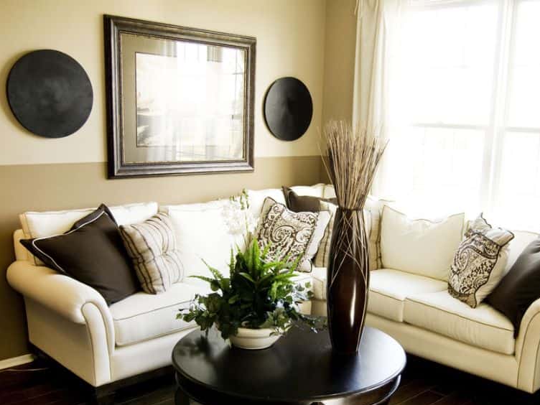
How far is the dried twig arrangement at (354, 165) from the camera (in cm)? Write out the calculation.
Opposite edges: (348, 123), (348, 209)
True size ≈ 35.5 cm
Size in pixels = 209 − 123 = 86 px
Focal length ≈ 630 px
Distance = focal length × true size / size in pixels = 630 × 35.5 / 86 = 260.1 cm
